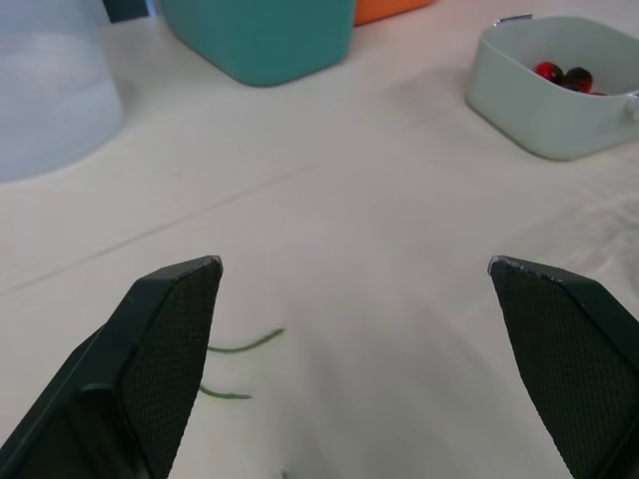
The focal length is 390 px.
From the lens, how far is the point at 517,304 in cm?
8.7

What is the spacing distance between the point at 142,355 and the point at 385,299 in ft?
0.615

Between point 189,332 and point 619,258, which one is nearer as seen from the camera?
point 189,332

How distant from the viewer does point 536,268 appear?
0.083m

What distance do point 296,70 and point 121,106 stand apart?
0.172 meters

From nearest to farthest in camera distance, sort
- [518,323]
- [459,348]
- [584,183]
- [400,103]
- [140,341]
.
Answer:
[140,341] → [518,323] → [459,348] → [584,183] → [400,103]

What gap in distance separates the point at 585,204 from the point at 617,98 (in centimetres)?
8.8

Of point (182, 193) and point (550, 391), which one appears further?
point (182, 193)

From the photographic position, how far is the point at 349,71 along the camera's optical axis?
436 millimetres

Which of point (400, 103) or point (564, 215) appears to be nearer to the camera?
point (564, 215)

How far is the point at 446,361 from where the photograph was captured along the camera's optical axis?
20.5 centimetres

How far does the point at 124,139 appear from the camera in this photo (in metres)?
0.345

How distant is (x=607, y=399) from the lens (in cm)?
6.1

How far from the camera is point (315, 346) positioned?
0.214 metres

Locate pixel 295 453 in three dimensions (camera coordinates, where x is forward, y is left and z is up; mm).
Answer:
(177, 12, -96)

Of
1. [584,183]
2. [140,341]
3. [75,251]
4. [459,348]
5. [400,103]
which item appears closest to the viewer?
[140,341]

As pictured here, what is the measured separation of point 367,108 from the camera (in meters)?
0.384

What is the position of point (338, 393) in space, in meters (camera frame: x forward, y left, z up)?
(0.197, -0.009, -0.077)

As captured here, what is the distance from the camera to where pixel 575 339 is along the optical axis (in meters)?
0.069

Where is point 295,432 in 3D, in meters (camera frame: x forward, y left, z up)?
(0.184, 0.012, -0.090)

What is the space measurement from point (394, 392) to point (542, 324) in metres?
0.132

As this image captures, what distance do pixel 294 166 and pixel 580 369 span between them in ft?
0.903

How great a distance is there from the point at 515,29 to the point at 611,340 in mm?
423
